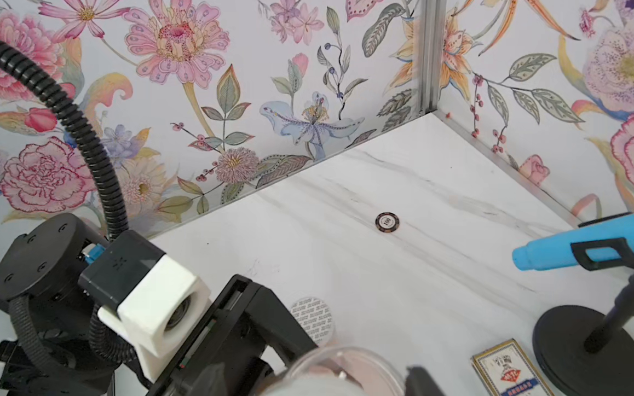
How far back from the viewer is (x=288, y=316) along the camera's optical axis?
22.9cm

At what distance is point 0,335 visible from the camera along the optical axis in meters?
0.253

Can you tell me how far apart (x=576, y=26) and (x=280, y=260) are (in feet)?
1.739

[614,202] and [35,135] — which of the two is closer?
[614,202]

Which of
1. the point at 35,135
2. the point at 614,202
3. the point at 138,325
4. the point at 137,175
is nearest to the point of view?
the point at 138,325

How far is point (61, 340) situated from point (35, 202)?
1.750 ft

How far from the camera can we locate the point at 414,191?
2.209 ft

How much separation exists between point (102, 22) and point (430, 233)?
0.579 metres

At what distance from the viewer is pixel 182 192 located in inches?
29.29

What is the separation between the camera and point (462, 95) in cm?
75.3

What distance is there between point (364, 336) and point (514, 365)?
0.184 m

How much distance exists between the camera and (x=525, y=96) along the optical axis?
23.87 inches

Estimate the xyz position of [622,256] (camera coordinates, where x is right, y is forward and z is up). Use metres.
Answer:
(0.264, 0.321, -0.047)

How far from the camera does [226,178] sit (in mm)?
772

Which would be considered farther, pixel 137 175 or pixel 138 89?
pixel 137 175

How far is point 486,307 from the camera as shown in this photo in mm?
516

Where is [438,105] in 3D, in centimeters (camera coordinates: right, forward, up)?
(27.7, 83.7, 20.0)

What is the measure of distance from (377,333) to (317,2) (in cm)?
51.1

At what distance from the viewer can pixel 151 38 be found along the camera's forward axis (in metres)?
0.556

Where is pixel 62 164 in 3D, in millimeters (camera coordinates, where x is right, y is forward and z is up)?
(-428, 613, 52)

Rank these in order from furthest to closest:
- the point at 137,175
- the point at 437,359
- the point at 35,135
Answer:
the point at 137,175 > the point at 35,135 > the point at 437,359

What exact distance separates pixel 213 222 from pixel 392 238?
0.336 metres

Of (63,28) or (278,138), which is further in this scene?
(278,138)
